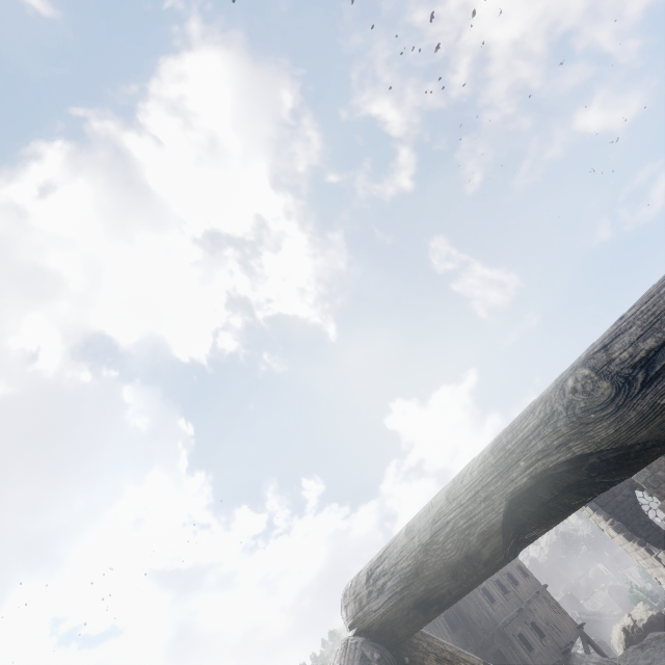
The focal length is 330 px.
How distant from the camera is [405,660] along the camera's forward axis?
1.98 metres

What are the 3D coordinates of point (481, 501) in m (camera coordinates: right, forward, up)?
(0.73, 1.62, -0.82)

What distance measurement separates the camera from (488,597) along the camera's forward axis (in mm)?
22609

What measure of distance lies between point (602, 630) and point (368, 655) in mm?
74365

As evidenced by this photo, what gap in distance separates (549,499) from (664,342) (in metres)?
0.82

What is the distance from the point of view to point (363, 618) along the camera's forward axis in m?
2.00

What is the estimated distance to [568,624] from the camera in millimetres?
24250

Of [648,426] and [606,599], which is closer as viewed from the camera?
[648,426]

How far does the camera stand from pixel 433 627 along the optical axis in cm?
2108

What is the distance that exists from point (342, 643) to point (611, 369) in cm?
213

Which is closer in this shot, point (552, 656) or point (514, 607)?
point (552, 656)

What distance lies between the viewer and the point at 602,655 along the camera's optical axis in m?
23.4

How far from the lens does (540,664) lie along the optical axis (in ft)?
64.3

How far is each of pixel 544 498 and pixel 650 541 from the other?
25336 mm

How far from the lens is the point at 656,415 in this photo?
4.06 feet

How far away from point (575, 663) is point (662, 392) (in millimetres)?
30203

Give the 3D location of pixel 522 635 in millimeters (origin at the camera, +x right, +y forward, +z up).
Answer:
(11905, 20875, -19016)

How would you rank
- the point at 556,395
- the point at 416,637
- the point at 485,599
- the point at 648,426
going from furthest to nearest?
1. the point at 485,599
2. the point at 416,637
3. the point at 556,395
4. the point at 648,426

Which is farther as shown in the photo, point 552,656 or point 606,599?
point 606,599

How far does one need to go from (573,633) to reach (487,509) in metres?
34.2

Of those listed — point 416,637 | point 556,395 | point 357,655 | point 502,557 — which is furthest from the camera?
point 416,637

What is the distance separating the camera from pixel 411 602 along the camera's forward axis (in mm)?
1821

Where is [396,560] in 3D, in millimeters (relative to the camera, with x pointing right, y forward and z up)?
(370, 1926, -1321)
